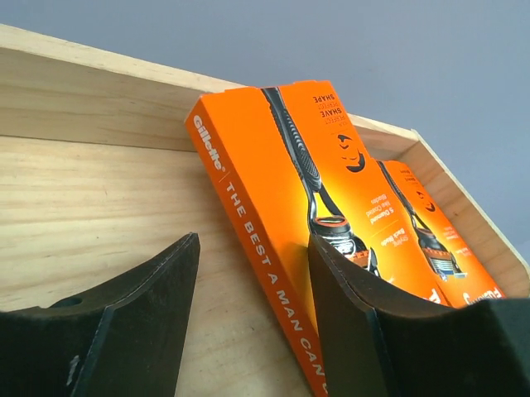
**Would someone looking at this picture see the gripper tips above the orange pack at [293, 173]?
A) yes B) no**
B

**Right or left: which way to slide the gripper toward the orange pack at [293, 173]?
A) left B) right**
B

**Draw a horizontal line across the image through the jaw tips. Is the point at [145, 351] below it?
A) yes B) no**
A

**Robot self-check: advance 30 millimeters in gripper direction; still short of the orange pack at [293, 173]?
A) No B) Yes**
B

